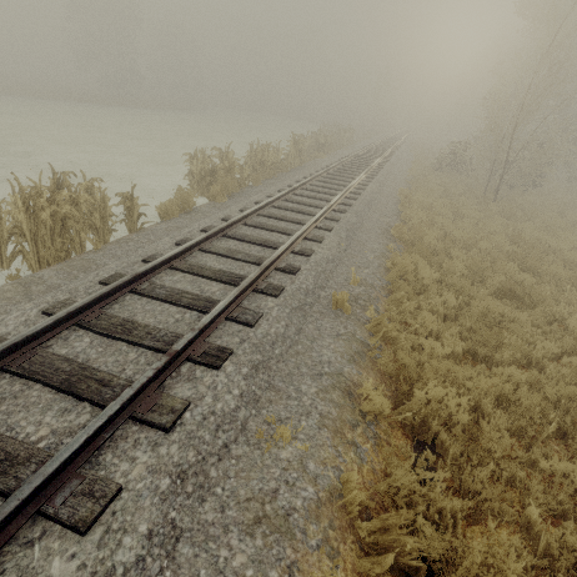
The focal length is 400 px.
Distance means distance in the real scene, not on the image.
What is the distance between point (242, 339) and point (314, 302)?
179cm

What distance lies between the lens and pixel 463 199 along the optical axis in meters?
16.7

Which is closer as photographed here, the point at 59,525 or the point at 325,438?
the point at 59,525

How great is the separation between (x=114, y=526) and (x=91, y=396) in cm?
136

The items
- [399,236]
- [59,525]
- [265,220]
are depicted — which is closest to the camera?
[59,525]

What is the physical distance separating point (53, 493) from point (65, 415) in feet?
2.91

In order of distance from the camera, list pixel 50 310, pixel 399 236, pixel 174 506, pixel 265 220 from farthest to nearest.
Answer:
pixel 399 236, pixel 265 220, pixel 50 310, pixel 174 506

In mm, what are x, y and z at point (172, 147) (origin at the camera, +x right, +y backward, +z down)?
(-7033, -23932, -8674)

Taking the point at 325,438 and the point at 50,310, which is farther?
the point at 50,310

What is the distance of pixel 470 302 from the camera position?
8479 millimetres

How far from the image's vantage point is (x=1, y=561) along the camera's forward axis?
2.85 metres

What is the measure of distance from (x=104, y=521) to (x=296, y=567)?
1.46m

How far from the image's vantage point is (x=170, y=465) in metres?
3.62

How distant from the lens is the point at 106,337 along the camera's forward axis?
16.5 feet

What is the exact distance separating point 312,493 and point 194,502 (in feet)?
3.36

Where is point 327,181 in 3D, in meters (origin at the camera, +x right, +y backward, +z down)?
(1.57, -15.38, -4.27)

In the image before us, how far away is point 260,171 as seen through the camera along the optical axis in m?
16.0

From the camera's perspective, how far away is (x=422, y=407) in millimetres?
5147

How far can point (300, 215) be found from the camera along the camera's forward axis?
10.9 metres

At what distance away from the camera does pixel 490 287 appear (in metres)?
9.20

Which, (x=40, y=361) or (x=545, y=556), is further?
(x=40, y=361)

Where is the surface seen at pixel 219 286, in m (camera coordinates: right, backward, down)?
(-1.11, -6.57, -0.06)

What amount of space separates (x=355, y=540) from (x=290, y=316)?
3.05 metres
